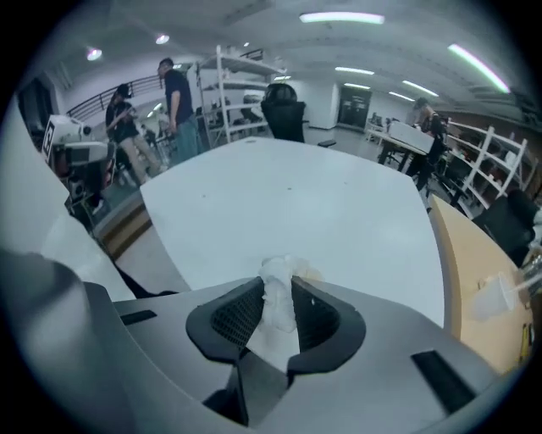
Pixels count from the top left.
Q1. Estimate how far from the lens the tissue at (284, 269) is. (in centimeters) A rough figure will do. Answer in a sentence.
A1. The distance from the camera to the tissue at (284, 269) is 10 centimeters.

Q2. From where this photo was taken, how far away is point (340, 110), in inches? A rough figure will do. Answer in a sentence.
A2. Point (340, 110) lies at roughly 174 inches from the camera.

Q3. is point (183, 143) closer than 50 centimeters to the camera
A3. No

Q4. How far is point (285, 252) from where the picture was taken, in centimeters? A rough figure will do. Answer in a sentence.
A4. In this image, the depth of point (285, 252) is roughly 16 centimeters.

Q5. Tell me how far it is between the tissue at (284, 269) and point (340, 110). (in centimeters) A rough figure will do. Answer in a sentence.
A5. Measured point to point, the tissue at (284, 269) and point (340, 110) are 707 centimeters apart.

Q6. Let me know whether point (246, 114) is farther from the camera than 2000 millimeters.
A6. Yes

